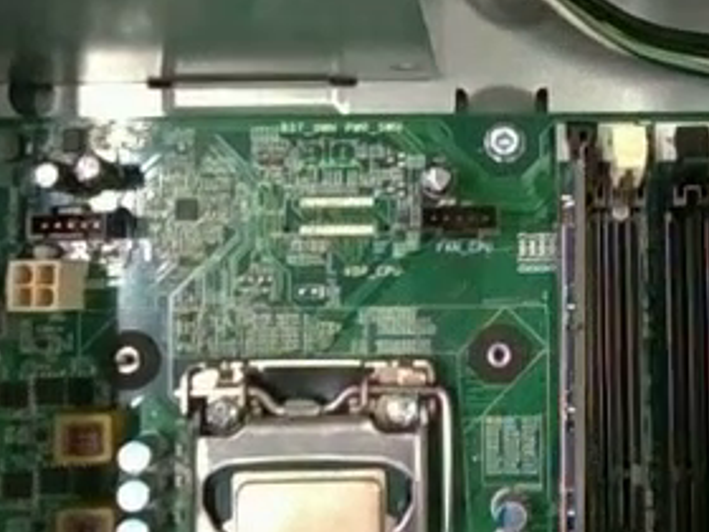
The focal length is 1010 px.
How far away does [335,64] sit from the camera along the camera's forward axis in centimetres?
20.2

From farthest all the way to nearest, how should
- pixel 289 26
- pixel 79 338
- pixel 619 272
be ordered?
pixel 79 338 > pixel 619 272 > pixel 289 26

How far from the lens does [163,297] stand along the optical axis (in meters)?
0.214

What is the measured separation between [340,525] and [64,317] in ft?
0.231

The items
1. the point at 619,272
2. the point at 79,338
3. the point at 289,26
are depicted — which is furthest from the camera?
the point at 79,338

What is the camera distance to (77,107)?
8.82 inches

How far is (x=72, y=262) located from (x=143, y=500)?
49mm

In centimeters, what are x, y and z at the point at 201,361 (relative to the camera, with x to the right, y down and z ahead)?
(-3.0, 1.9, 21.2)

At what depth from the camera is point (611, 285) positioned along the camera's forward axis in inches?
7.70

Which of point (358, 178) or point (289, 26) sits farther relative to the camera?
point (358, 178)

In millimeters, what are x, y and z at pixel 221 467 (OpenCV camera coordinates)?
(-25, 39, 207)

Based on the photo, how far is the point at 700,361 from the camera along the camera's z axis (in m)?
0.191

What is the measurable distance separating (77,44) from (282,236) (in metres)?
0.054

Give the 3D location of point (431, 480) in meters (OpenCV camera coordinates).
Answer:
(0.016, 0.043, 0.205)

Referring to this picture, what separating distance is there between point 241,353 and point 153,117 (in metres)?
0.052

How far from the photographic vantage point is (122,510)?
211 mm

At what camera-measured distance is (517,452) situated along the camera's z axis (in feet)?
0.670

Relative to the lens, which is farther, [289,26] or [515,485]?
[515,485]

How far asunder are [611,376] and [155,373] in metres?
0.092

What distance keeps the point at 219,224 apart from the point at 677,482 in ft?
0.348

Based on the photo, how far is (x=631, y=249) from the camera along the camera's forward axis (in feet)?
0.643

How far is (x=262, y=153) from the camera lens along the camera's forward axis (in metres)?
0.212
